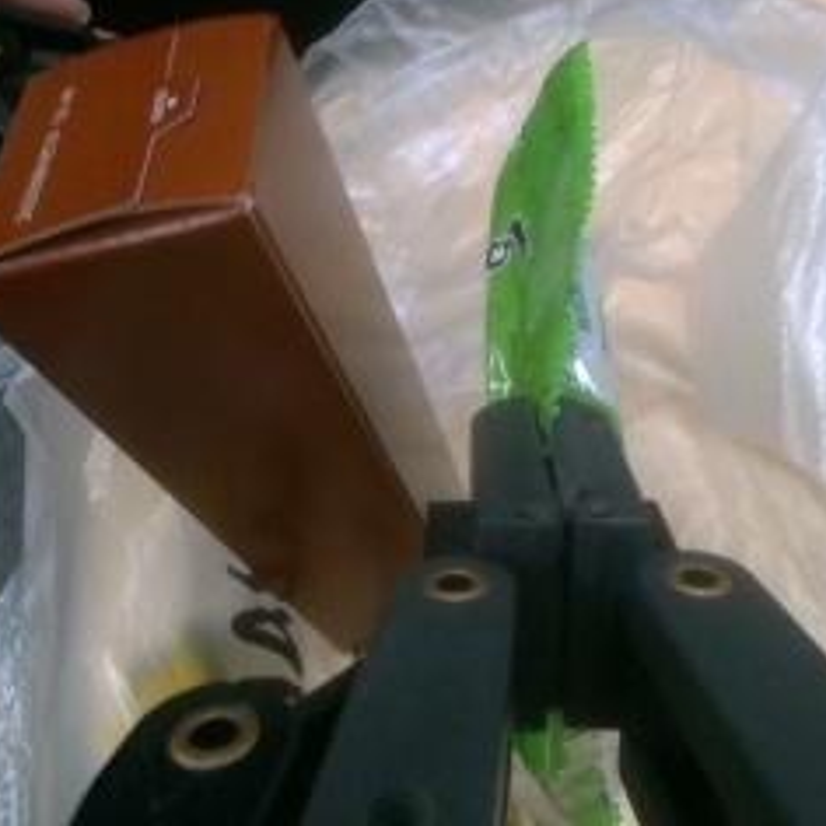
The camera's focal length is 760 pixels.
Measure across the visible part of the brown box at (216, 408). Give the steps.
Physical span ≈ 13.7 cm
Edges: (79, 58), (291, 599)
Apparent span = √((291 - 79)² + (599 - 58)²) = 581 px
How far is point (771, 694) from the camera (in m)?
0.057
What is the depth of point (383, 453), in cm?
16.0
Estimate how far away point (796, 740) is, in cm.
5.3
